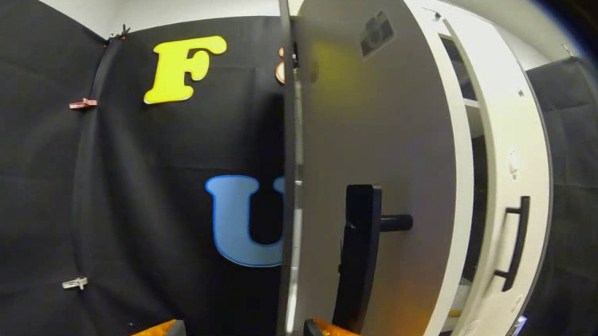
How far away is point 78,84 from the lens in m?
0.626

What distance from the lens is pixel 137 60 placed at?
0.760 meters

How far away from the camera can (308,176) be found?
0.341 m

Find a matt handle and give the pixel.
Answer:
(359, 257)

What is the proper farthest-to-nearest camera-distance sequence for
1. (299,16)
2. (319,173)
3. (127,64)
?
(127,64) > (299,16) > (319,173)

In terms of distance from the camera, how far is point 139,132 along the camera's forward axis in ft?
2.375

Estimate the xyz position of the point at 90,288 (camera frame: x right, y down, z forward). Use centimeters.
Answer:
(-69.3, 44.9, 55.1)

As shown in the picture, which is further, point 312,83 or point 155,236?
point 155,236

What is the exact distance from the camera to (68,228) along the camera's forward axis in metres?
0.539

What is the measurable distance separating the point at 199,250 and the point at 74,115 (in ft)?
2.327

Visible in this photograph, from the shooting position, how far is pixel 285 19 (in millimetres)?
388

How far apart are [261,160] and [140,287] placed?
647 millimetres

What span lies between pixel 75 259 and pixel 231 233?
55.6 centimetres

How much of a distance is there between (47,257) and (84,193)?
0.279 m

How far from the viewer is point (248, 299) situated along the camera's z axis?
2.319 feet

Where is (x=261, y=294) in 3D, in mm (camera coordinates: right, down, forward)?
(-107, 459, 714)

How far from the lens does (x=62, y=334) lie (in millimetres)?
358

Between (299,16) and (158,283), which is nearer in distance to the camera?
(299,16)
